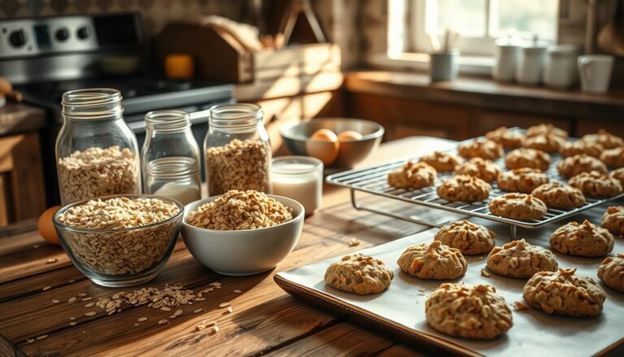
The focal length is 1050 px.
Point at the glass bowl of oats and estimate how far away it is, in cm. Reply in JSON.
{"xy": [119, 237], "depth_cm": 112.1}
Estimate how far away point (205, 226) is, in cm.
118.1
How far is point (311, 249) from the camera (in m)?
1.271
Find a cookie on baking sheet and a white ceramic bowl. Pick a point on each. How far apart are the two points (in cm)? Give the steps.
Cookie on baking sheet: pixel (468, 311), depth ≈ 100.8 cm
White ceramic bowl: pixel (244, 241), depth ≈ 115.4 cm
Offset across the image ≈ 23.1 cm
Depth offset = 115.4 − 100.8 = 14.6 cm
Distance = √(offset across the image² + depth offset²) = √(23.1² + 14.6²) = 27.3 cm
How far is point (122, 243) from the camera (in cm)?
112.5
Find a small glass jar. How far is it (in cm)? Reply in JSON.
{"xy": [96, 147], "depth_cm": 126.8}
